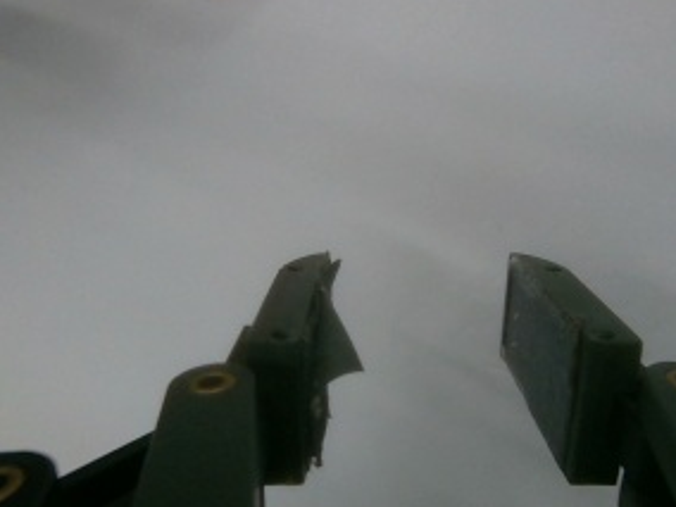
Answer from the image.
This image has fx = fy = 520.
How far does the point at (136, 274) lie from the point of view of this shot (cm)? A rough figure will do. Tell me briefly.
The point at (136, 274) is at a depth of 18cm.
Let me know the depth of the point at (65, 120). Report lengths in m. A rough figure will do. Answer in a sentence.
The point at (65, 120) has a depth from the camera of 0.21m.
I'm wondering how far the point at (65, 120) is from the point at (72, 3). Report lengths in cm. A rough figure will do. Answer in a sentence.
A string stretched from the point at (72, 3) to the point at (65, 120) would measure 6cm.
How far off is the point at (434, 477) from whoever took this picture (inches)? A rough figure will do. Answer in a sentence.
The distance between the lens and the point at (434, 477) is 5in.
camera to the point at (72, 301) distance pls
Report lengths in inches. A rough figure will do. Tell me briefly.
The camera is separated from the point at (72, 301) by 7in.
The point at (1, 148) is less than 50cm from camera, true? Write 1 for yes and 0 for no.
1
